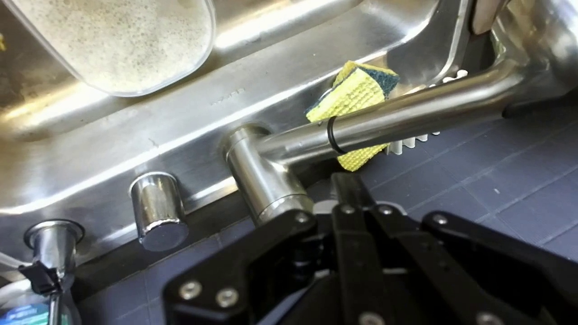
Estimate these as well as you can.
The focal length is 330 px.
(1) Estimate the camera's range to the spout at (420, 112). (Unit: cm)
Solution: Maybe 20.3 cm.
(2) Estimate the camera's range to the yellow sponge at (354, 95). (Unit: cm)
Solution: Maybe 30.8 cm.
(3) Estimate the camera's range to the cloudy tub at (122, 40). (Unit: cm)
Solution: Maybe 31.5 cm.
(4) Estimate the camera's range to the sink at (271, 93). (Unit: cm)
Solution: Maybe 33.5 cm.
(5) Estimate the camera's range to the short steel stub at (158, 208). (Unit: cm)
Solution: Maybe 29.3 cm.
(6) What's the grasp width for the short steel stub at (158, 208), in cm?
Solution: roughly 4.2 cm
